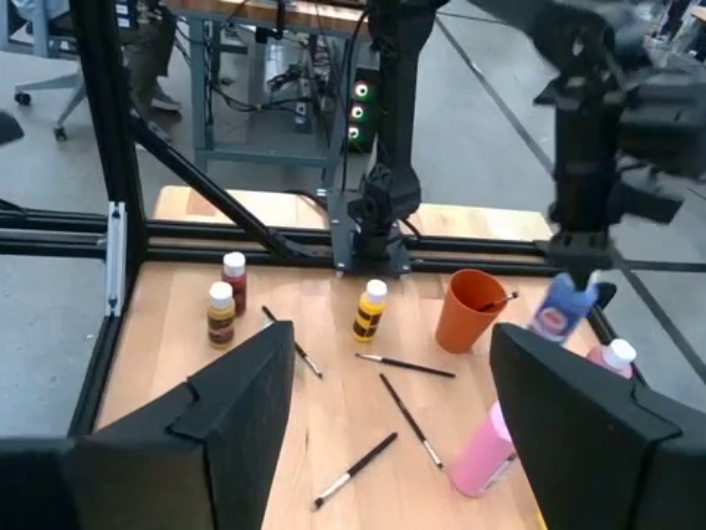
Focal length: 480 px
Estimate the camera's range to point [130, 336].
[A] 24.5 inches
[B] 14.5 inches
[A] 24.5 inches

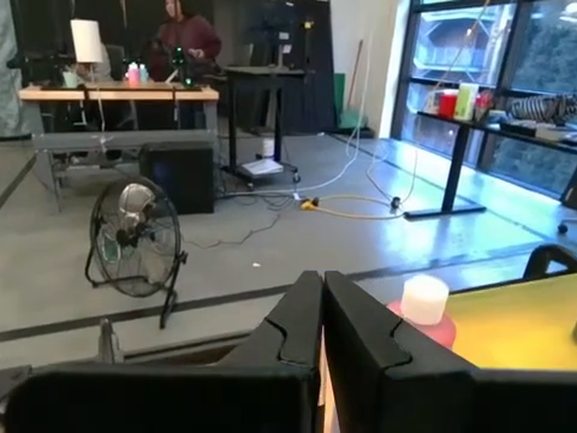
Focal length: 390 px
Estimate the camera's range to point [457, 87].
[A] 483.8 inches
[B] 106.7 inches
[C] 176.6 inches
[D] 292.3 inches
[C] 176.6 inches

